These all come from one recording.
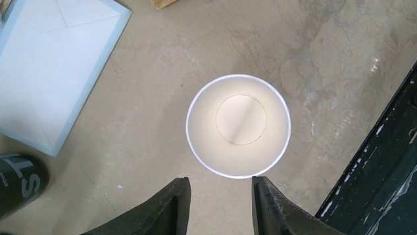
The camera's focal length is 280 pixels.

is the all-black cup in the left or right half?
Left
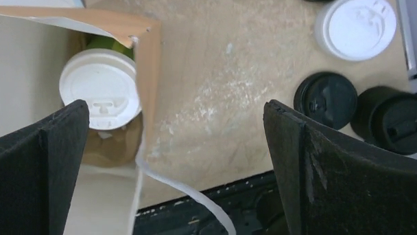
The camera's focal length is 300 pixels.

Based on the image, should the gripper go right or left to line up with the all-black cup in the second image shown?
Right
